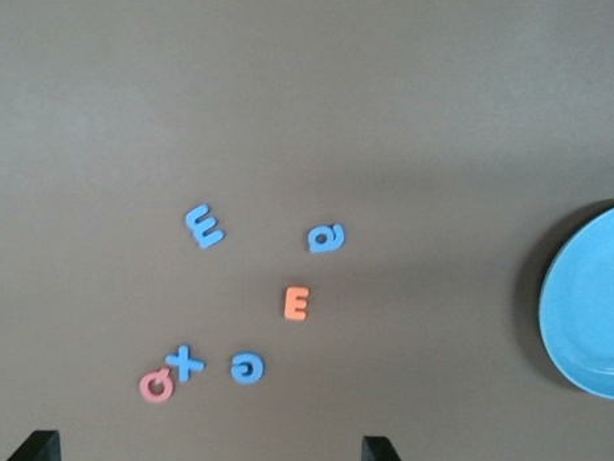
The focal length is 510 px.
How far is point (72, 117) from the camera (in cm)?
46.5
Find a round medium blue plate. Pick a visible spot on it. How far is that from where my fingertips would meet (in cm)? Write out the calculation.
Where the fingertips would meet: pixel (211, 460), depth ≈ 16.4 cm
Round medium blue plate: pixel (610, 300), depth ≈ 49.4 cm
Forward = object depth - fingertip depth = 49.4 - 16.4 = 33.0 cm
Right of the fingertips ≈ 36.7 cm
Down from the fingertips ≈ -3.0 cm
Distance = sqrt(forward^2 + right^2 + down^2) = sqrt(33.0^2 + 36.7^2 + (-3.0)^2) = 49.4 cm
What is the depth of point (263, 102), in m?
0.46
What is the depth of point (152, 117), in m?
0.47
